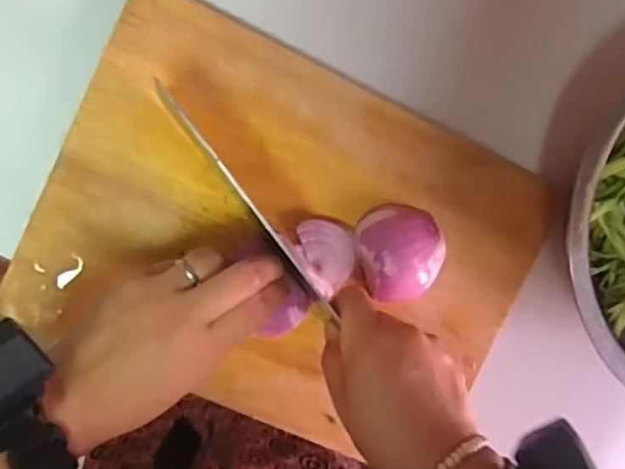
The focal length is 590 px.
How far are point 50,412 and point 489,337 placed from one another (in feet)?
1.050

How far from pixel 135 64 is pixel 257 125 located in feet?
0.299

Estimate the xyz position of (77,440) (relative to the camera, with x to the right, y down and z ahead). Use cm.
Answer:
(-12.6, 11.1, 31.4)

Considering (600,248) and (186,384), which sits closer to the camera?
(186,384)

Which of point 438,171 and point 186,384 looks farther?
point 438,171

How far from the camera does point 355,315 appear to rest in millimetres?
358

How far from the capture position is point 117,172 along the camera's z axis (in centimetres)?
41.1

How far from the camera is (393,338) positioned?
0.344m

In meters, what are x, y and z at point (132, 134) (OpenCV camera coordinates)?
(-0.124, -0.069, 0.409)

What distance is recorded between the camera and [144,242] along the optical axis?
1.376 feet

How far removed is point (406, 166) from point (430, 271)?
0.259 feet

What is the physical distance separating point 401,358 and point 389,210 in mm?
127

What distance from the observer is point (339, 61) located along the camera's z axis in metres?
0.722

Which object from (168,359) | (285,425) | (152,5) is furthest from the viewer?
(285,425)

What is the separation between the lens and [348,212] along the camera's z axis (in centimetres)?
44.5

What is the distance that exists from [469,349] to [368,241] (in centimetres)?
12.5

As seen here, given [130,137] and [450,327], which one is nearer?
[130,137]

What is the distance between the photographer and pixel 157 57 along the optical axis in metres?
0.404

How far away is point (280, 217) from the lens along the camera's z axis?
432mm

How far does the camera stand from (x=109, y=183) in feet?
1.351

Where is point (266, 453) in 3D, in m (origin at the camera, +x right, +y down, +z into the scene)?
(-0.036, 0.173, 0.464)

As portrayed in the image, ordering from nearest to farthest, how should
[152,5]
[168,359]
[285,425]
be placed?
1. [168,359]
2. [152,5]
3. [285,425]

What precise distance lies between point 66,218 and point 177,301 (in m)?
0.129
